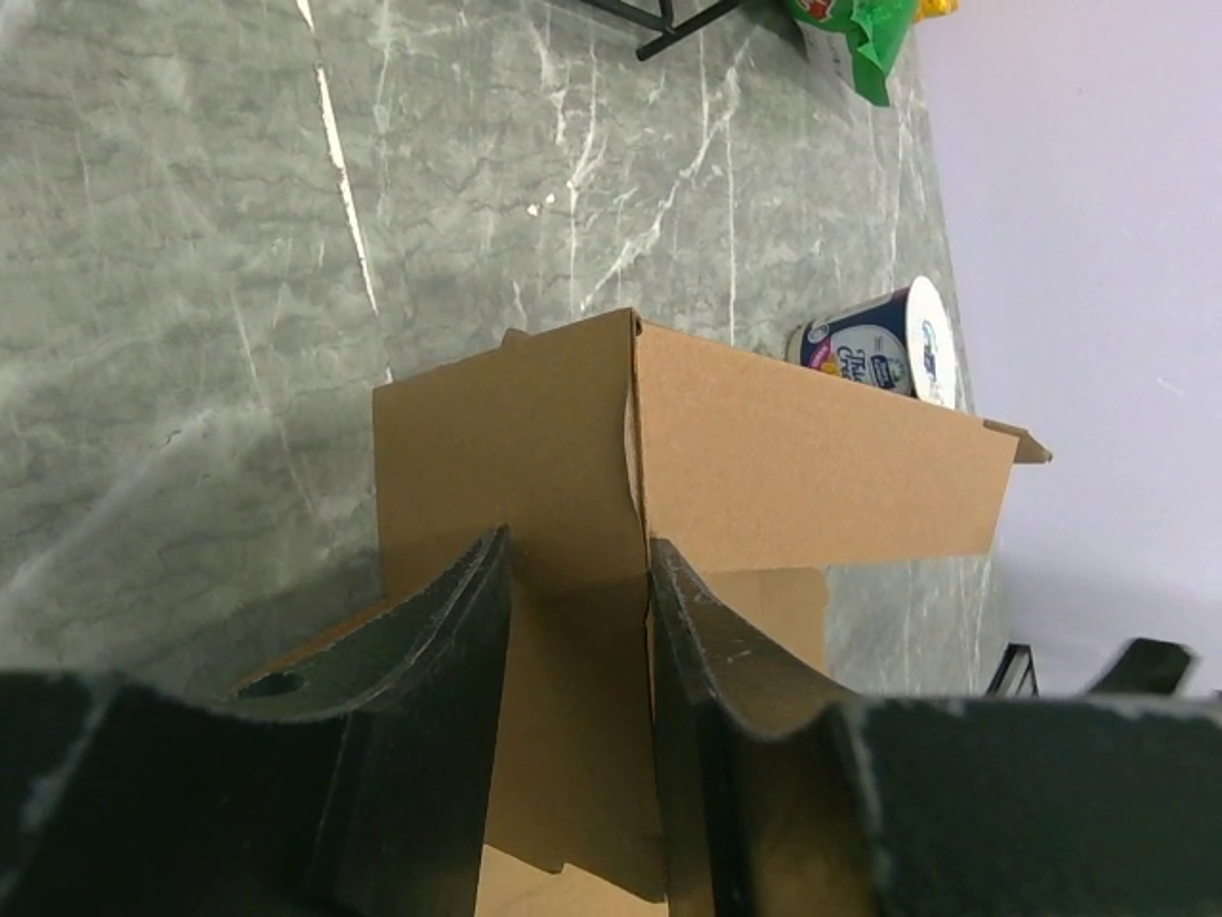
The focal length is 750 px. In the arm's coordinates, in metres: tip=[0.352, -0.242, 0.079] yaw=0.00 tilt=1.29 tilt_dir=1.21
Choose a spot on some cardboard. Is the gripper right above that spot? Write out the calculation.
Cardboard: pixel (604, 434)
Spot straight below the gripper: (578, 552)
Offset right in the image ≈ -0.007 m, ignoring height (the point only appears right of the landing spot because of the viewpoint)
Offset up in the image ≈ 0.020 m
Image right, in the arm's axes = (cos(yaw), sin(yaw)) = (cos(0.00), sin(0.00)) = (1.000, 0.000)
Image up, in the arm's axes = (-sin(yaw), cos(yaw)) = (0.000, 1.000)
Move = offset right · image right + offset up · image up = -0.007 · (1.000, 0.000) + 0.020 · (0.000, 1.000) = (-0.007, 0.020) m
New position = tip + move = (0.352, -0.242) + (-0.007, 0.020) = (0.345, -0.222) m
Distance to move = √((-0.007)² + 0.020²) = 0.021 m
Lined up (within 0.02 m)? 0.021 ≥ 0.02, so no
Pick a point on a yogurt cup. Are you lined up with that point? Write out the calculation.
Yogurt cup: pixel (892, 342)
Spot straight below the gripper: (578, 552)
Offset right in the image ≈ 0.206 m
Offset up in the image ≈ 0.114 m
Image right, in the arm's axes = (cos(yaw), sin(yaw)) = (cos(0.00), sin(0.00)) = (1.000, 0.000)
Image up, in the arm's axes = (-sin(yaw), cos(yaw)) = (0.000, 1.000)
Move = offset right · image right + offset up · image up = 0.206 · (1.000, 0.000) + 0.114 · (0.000, 1.000) = (0.206, 0.114) m
New position = tip + move = (0.352, -0.242) + (0.206, 0.114) = (0.558, -0.128) m
Distance to move = √(0.206² + 0.114²) = 0.235 m
Lined up (within 0.02 m)? 0.235 ≥ 0.02, so no
